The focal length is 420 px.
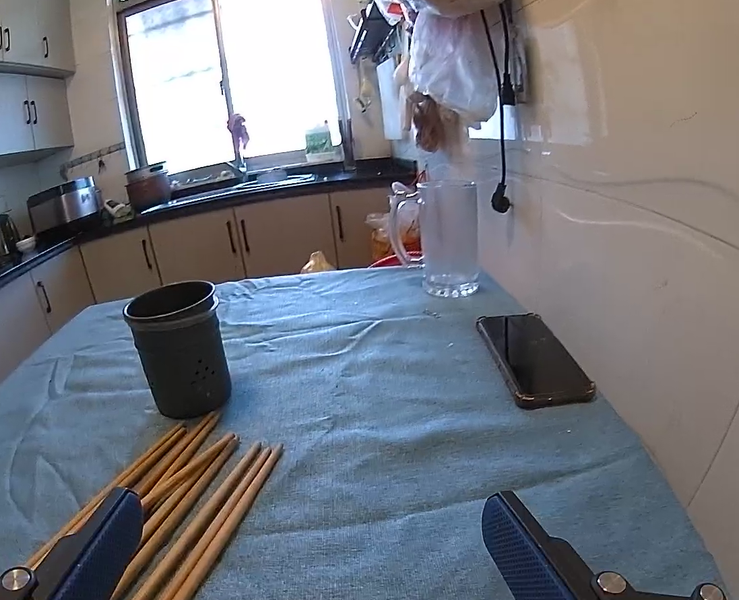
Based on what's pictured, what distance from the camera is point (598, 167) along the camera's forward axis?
458 millimetres

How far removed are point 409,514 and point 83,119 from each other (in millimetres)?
2427

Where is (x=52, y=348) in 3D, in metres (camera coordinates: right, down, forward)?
(-0.465, 0.053, 0.480)

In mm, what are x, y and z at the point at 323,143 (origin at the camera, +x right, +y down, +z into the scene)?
(-208, -801, 1994)

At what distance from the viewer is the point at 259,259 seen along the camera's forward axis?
5.195 ft

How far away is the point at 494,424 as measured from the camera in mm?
299

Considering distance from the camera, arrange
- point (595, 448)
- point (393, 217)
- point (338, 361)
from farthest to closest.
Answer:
point (393, 217) → point (338, 361) → point (595, 448)

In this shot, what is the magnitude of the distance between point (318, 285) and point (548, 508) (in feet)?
1.545

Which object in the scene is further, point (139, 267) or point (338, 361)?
point (139, 267)

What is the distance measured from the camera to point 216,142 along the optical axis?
199.1cm

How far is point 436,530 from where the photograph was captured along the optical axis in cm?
21.0

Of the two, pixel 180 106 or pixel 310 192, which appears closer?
pixel 310 192

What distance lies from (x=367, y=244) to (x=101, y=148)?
60.77 inches

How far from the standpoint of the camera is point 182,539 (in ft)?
0.637

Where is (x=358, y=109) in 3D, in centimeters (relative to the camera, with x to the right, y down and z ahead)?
(-2.8, -93.5, 187.2)

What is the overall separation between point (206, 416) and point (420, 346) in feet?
0.732

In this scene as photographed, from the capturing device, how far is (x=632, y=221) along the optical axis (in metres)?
0.410

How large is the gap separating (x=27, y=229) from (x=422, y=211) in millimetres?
2161

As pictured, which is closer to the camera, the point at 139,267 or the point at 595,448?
the point at 595,448

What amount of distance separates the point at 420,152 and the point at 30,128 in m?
1.765

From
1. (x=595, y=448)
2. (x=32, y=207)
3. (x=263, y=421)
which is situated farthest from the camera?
(x=32, y=207)

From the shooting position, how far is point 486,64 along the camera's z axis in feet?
2.179

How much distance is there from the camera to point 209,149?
1998mm
